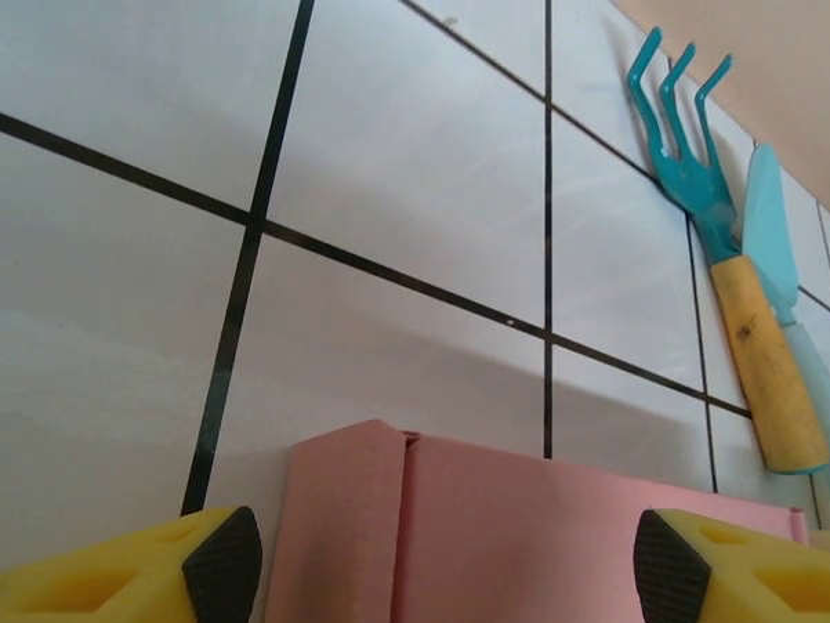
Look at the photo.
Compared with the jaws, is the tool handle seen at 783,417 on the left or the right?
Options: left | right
right
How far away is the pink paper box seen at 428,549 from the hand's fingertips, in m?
0.008 m
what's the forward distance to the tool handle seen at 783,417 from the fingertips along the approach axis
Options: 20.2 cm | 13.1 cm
13.1 cm
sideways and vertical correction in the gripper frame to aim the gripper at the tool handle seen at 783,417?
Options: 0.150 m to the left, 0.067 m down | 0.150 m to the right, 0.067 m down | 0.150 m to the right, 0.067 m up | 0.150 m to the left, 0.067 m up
0.150 m to the right, 0.067 m down
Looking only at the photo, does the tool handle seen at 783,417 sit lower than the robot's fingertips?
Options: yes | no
no
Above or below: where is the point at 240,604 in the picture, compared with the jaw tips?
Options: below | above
below
